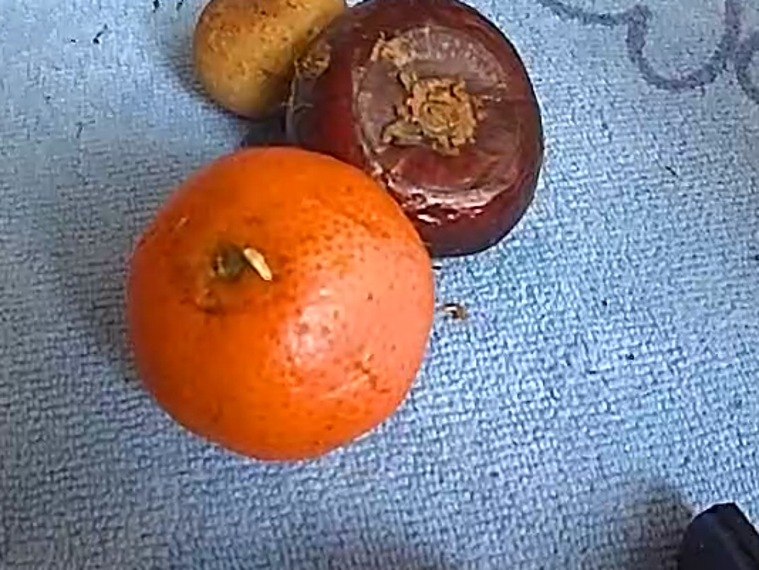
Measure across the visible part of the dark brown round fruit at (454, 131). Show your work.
Physical span: about 4.0 cm
Opposite edges: (327, 28), (532, 195)
Span in the image = sqrt((532 - 327)^2 + (195 - 28)^2) = 264 px
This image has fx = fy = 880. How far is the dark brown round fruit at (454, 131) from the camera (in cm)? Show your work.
Depth = focal length * physical span / span in the image = 880 * 4.0 / 264 = 13.3 cm
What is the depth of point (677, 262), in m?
0.134
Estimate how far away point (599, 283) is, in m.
0.132
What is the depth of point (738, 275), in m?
0.133
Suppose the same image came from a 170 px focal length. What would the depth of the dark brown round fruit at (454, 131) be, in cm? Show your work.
Depth = focal length * physical span / span in the image = 170 * 4.0 / 264 = 2.6 cm
